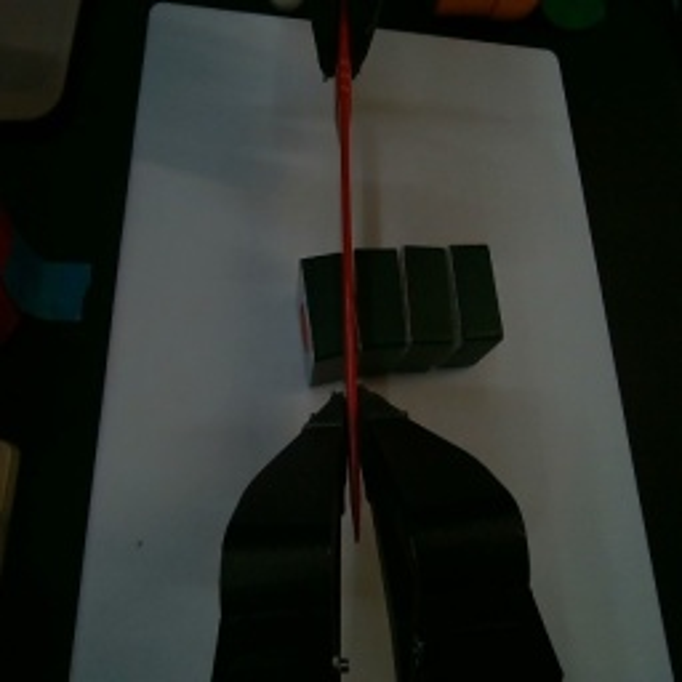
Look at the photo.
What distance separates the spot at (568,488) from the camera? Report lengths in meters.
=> 0.205
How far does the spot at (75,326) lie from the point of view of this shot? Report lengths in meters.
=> 0.196
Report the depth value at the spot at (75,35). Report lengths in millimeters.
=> 233
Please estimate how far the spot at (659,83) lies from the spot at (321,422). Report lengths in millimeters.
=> 314
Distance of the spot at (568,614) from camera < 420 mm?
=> Yes.
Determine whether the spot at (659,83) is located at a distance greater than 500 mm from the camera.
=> No.
